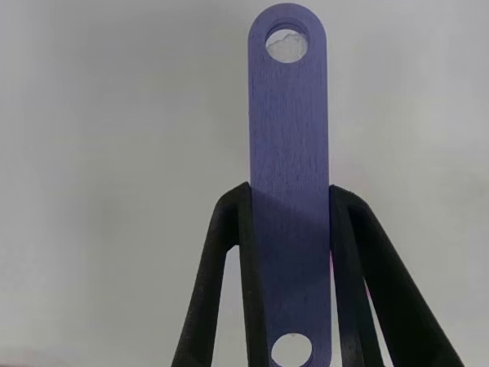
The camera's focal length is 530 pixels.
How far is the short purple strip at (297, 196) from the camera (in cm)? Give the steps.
Actual size ≈ 1.7 cm
Opposite edges: (253, 197), (328, 196)
Size in pixels = √((328 - 253)² + (197 - 196)²) = 75 px
Depth = focal length · actual size / size in pixels = 530 · 1.7 / 75 = 12.0 cm
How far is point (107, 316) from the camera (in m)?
0.186
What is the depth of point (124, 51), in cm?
19.4
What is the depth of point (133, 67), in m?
0.193
